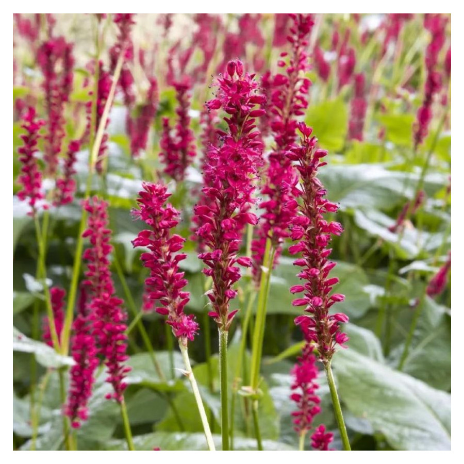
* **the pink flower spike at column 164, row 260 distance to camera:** 14.2 inches.
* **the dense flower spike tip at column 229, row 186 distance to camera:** 13.6 inches.
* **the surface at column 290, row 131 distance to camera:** 17.0 inches.
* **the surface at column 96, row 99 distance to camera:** 21.2 inches.
